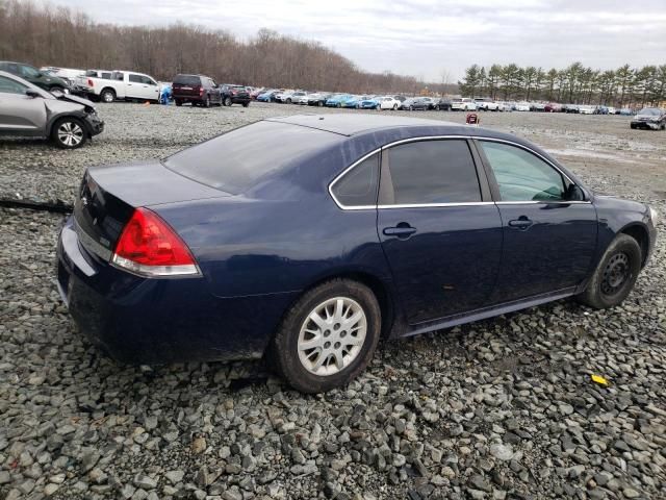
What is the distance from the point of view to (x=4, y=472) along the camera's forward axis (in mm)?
2324

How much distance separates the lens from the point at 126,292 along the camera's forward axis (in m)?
2.50

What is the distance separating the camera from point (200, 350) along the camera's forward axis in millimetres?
2693

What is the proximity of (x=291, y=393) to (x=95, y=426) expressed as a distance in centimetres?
107

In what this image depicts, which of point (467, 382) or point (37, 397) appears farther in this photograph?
point (467, 382)

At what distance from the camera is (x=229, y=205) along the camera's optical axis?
2.71 m

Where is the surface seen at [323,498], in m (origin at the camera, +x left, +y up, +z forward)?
(0.05, -1.14, 2.37)

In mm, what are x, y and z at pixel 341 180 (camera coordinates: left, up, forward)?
(-52, 406, 3021)

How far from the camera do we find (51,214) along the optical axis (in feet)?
20.1

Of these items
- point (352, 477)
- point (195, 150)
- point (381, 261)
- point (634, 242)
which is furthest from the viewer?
point (634, 242)

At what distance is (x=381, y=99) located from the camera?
54125 millimetres

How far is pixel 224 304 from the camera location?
2.62 m

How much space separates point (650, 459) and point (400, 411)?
1354 mm

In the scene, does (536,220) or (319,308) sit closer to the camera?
(319,308)

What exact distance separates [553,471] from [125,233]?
97.8 inches

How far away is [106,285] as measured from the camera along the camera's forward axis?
101 inches

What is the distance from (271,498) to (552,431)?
165cm

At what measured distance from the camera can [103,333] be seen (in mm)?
2602

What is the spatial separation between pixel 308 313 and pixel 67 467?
1.37 m

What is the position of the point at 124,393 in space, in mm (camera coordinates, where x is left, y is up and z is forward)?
(1196, -820, 2955)

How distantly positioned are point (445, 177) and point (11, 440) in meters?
2.87

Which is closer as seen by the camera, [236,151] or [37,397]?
[37,397]

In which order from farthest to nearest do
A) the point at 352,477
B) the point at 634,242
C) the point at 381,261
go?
the point at 634,242 → the point at 381,261 → the point at 352,477
